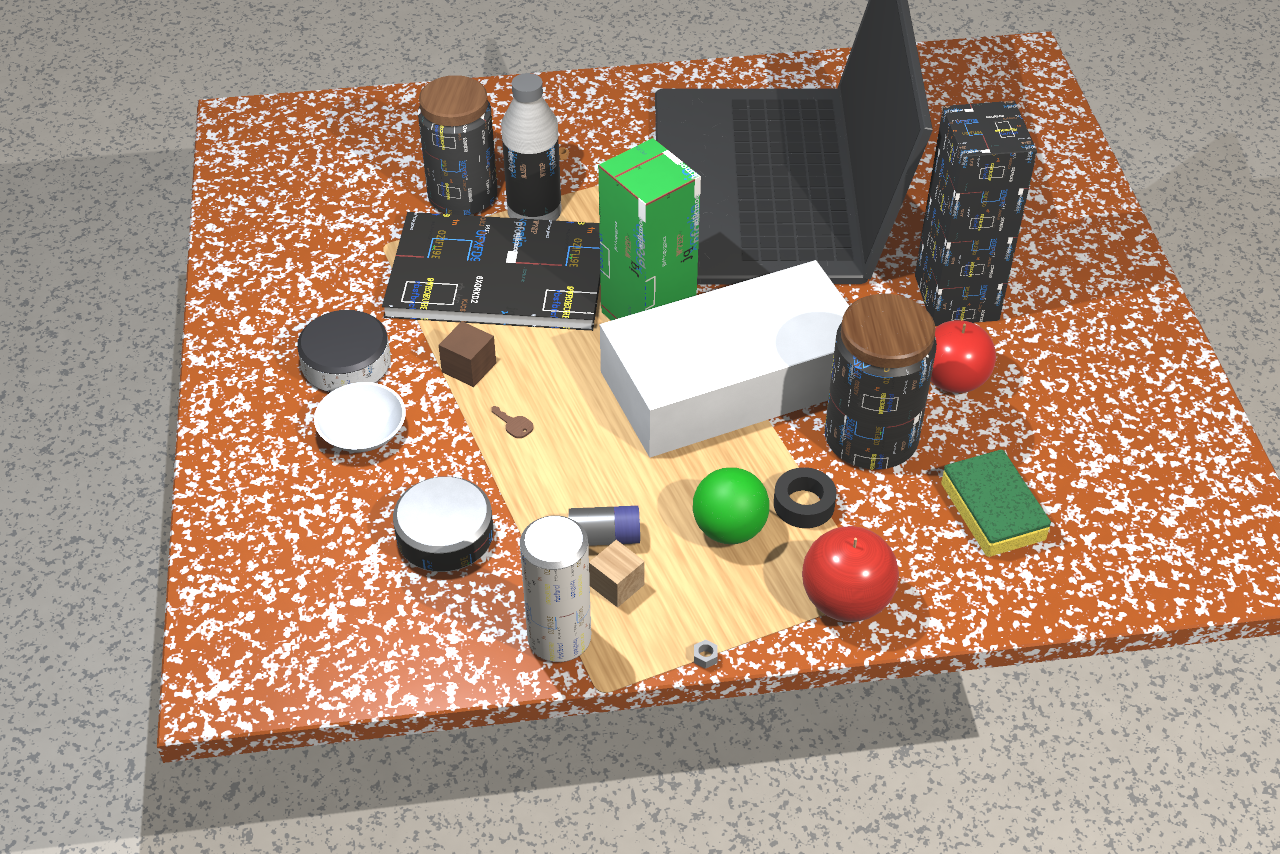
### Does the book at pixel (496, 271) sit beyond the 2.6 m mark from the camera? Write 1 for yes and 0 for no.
0

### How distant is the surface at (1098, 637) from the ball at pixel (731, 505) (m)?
0.3 m

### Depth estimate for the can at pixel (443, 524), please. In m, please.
1.4 m

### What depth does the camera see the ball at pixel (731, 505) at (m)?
1.4 m

